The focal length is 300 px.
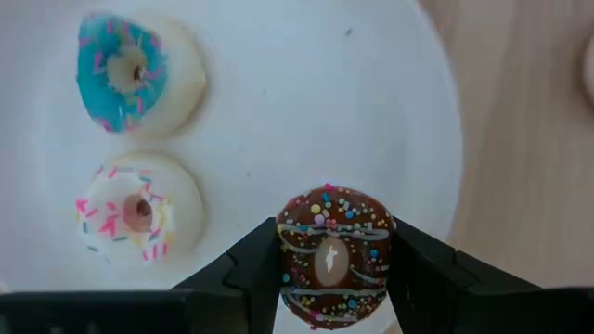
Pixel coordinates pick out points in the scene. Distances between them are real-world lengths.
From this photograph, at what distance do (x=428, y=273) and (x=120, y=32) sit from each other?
0.426 ft

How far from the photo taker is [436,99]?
0.392 feet

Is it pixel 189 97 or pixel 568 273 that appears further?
pixel 568 273

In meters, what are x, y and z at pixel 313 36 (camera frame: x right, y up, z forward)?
(0.005, 0.052, 0.117)

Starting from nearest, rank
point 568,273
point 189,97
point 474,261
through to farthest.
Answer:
point 474,261, point 189,97, point 568,273

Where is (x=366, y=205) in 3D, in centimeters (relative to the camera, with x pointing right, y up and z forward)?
(1.9, -1.0, 8.6)

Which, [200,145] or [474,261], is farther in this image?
[200,145]

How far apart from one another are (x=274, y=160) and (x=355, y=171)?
0.03 m

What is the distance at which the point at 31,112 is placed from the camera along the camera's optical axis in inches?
5.13

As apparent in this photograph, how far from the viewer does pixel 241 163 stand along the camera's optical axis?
0.417 feet

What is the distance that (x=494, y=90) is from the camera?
0.13 metres

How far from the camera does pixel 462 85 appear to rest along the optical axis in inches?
5.20

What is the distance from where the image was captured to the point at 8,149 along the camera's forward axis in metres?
0.13

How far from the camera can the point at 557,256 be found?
0.14 m

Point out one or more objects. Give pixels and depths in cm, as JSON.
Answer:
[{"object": "tiny brown sprinkled donut", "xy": [331, 249], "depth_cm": 8.6}, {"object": "tiny blue donut", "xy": [130, 74], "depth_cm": 11.6}]

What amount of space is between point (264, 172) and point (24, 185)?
108 mm

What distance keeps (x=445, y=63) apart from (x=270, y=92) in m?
0.08

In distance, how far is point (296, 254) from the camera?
0.285 ft
